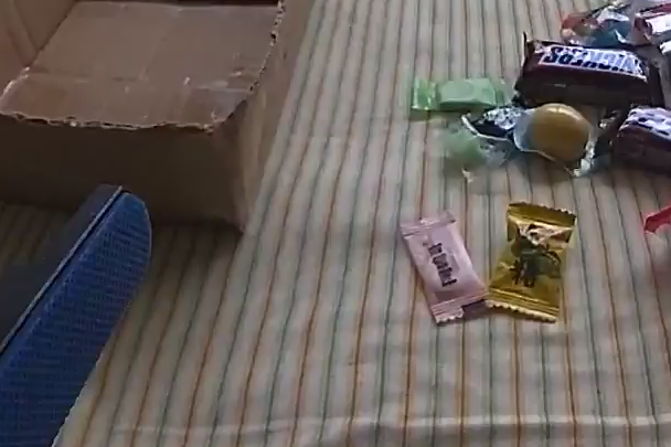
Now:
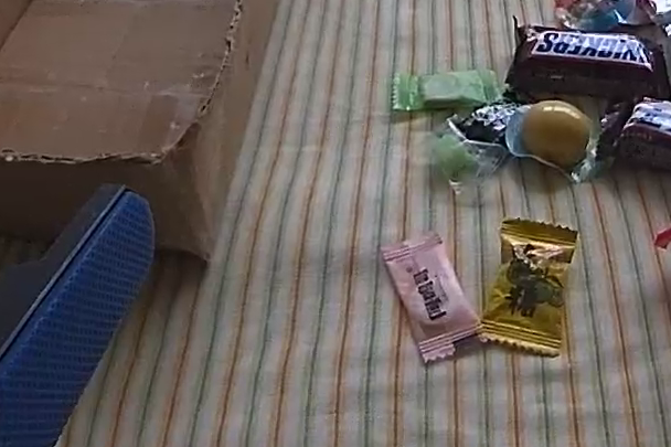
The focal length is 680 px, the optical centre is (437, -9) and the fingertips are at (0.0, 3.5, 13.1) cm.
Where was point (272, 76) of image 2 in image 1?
[303, 77]
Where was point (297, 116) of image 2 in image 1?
[325, 112]
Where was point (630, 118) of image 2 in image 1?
[626, 121]
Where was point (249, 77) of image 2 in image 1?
[286, 74]
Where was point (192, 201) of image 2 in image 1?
[236, 173]
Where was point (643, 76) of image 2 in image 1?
[639, 87]
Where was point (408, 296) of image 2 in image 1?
[423, 266]
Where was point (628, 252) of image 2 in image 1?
[620, 236]
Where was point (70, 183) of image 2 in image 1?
[126, 152]
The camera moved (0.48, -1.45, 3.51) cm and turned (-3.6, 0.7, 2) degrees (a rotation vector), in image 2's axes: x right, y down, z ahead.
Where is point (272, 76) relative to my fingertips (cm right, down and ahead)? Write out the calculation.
Same point in image 1: (303, 77)
Lens distortion: small
With the camera's turn undone = (303, 77) rotated by (3.6, -0.7, -2) degrees = (298, 39)
Parallax in y = 39 - 76 = -37 px
Pixels from centre = 39 - (-9) = 48 px
Depth = (focal length · move down - pixels from centre · move ahead) / parallax = (680 · (-1.45) - 48 · 3.51) / (-37) = (-986 - 168.48) / (-37) = -1154.48 / (-37) = 31.2 cm
Right of the camera ≈ -7.8 cm
Down from the camera ≈ 4.0 cm
From the fingertips = (right, down, depth) - fingertips = (-7.8, 4.0, 31.2) - (0.0, 3.5, 13.1) = (-7.8, 0.5, 18.1) cm
Would the fingertips close on that exact spot? no
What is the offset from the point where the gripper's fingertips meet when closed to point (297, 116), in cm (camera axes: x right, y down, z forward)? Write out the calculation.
Same point in image 1: (325, 112)
Lens distortion: small
With the camera's turn undone = (325, 112) rotated by (3.6, -0.7, -2) degrees = (321, 72)
Parallax in y = 72 - 116 = -44 px
Pixels from centre = 72 - (-9) = 81 px
Depth = (focal length · move down - pixels from centre · move ahead) / parallax = (680 · (-1.45) - 81 · 3.51) / (-44) = (-986 - 284.31) / (-44) = -1270.31 / (-44) = 28.9 cm
Right of the camera ≈ -6.1 cm
Down from the camera ≈ 5.4 cm
From the fingertips = (right, down, depth) - fingertips = (-6.1, 5.4, 28.9) - (0.0, 3.5, 13.1) = (-6.1, 1.9, 15.8) cm
Would the fingertips close on that exact spot? no
